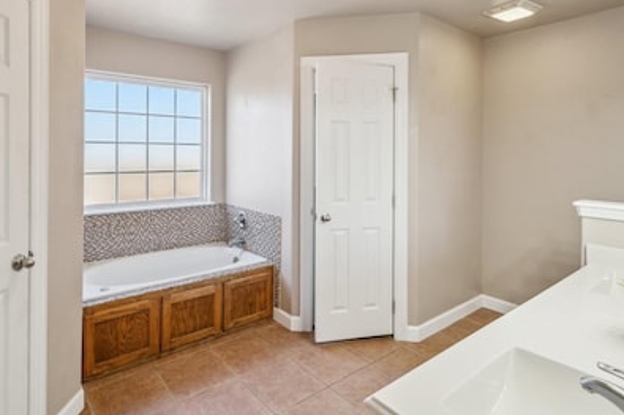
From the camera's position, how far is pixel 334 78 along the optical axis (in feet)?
8.67

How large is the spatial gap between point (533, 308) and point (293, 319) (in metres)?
1.86

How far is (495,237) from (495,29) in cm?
173

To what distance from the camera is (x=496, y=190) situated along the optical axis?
3.39 m

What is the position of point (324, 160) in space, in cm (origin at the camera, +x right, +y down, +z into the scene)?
(7, -37, 272)

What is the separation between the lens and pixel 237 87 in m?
3.42

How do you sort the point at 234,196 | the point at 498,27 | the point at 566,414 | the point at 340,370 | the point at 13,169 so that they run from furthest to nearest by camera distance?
1. the point at 234,196
2. the point at 498,27
3. the point at 340,370
4. the point at 13,169
5. the point at 566,414

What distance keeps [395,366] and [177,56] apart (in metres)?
3.06

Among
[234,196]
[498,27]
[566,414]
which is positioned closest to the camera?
[566,414]

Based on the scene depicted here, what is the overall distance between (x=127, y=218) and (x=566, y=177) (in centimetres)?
349

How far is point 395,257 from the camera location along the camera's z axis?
2.93 metres

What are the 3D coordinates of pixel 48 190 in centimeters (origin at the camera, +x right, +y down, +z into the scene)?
(-119, -8, 157)

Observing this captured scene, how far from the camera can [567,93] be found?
2.92 metres

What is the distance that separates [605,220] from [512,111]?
140 centimetres

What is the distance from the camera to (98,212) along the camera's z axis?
2995mm

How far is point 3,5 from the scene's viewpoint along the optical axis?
4.02 feet

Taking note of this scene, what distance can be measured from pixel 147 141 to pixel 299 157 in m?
1.53

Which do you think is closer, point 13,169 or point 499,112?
point 13,169

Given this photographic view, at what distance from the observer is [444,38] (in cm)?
286

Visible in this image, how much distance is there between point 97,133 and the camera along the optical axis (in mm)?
3026

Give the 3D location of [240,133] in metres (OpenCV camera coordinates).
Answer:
(-0.69, -0.72, 3.42)

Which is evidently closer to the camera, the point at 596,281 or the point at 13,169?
the point at 13,169
